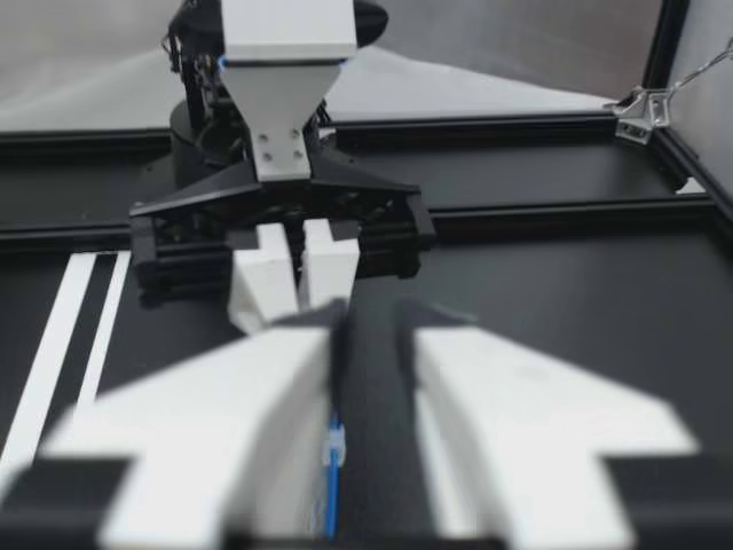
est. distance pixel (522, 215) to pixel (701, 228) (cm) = 15.9
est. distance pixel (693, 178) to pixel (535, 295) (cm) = 25.7
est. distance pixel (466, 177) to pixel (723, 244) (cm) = 23.7
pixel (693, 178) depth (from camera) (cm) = 70.5
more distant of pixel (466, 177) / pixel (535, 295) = pixel (466, 177)
